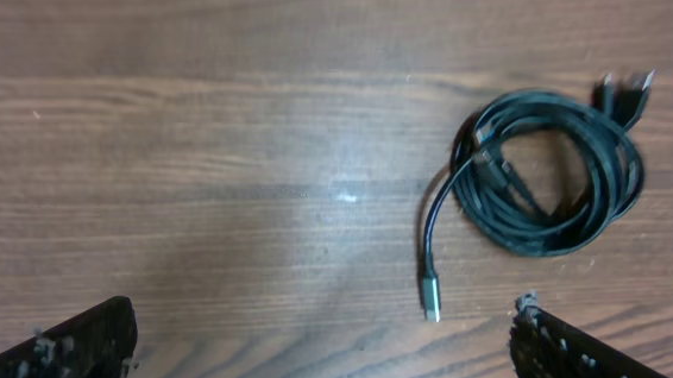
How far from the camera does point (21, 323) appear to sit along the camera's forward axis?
21.9cm

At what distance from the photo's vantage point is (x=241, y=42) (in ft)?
0.817

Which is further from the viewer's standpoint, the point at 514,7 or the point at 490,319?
the point at 514,7

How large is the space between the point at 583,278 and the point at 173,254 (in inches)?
10.63

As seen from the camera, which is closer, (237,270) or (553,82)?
(237,270)

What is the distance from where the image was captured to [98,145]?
23.2 centimetres

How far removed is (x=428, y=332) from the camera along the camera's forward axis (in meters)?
0.249

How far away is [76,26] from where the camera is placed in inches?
9.33

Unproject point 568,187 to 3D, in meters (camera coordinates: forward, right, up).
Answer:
(0.269, 0.161, 0.001)

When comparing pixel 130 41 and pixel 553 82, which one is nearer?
pixel 130 41

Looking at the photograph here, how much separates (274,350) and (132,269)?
9.8 cm

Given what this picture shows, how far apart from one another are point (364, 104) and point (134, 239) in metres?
0.167

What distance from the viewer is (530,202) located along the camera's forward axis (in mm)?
262

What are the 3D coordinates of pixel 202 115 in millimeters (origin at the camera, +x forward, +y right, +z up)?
(242, -85, 46)

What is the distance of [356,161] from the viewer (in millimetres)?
252

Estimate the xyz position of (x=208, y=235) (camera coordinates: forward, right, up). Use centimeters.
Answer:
(23.6, -7.9, -2.9)

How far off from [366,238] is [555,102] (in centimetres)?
14.7

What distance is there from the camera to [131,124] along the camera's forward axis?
23.6cm

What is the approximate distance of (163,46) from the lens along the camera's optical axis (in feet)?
0.795

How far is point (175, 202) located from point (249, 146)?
0.186ft

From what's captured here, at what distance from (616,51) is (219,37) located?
0.928ft
